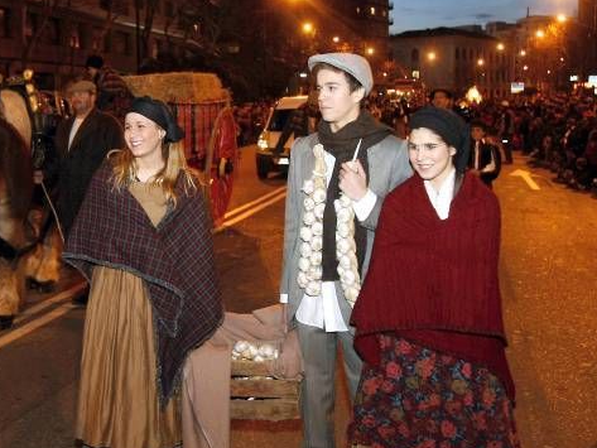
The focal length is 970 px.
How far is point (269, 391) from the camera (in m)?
4.56
